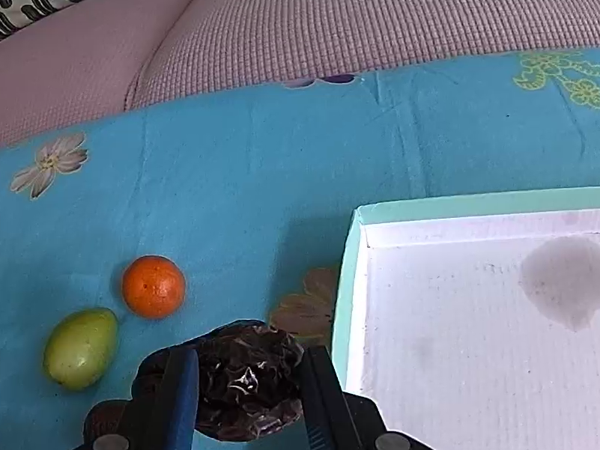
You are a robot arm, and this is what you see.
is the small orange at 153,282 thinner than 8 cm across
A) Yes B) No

A)

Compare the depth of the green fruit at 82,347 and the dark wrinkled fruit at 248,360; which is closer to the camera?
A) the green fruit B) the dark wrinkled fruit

B)

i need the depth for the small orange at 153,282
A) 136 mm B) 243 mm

B)

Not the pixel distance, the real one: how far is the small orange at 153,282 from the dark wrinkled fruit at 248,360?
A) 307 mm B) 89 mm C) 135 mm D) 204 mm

C)

